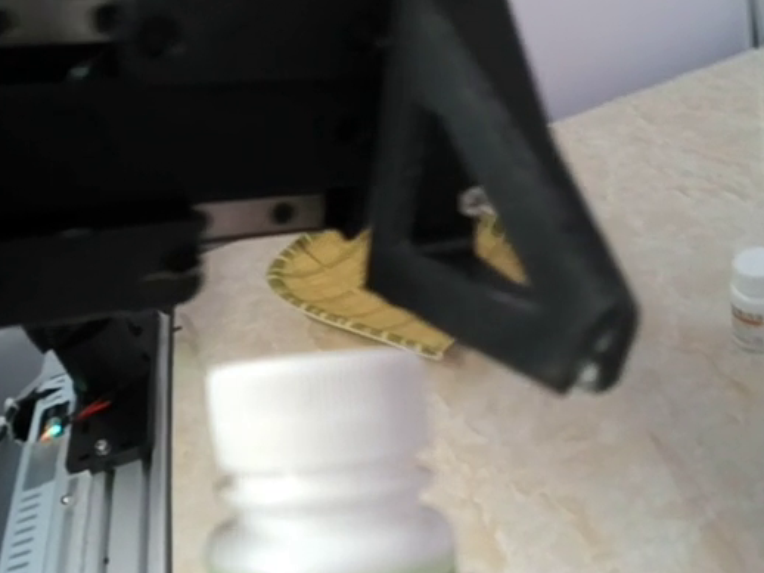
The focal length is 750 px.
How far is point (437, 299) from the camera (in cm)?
13.7
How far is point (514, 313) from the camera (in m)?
0.113
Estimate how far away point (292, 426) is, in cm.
7.4
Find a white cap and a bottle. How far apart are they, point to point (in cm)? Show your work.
White cap: at (328, 409), depth: about 7.5 cm
Bottle: at (757, 291), depth: about 40.6 cm
Gap in the image plane: about 25.2 cm
Depth gap = 40.6 - 7.5 = 33.1 cm
Distance = sqrt(gap in the image plane^2 + depth gap^2) = sqrt(25.2^2 + 33.1^2) = 41.6 cm
